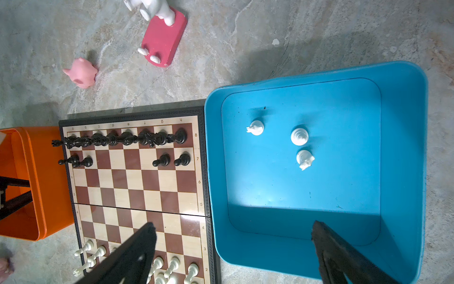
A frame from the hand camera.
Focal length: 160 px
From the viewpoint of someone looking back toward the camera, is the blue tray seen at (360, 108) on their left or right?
Left.

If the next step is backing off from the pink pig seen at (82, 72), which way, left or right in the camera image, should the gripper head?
Right.

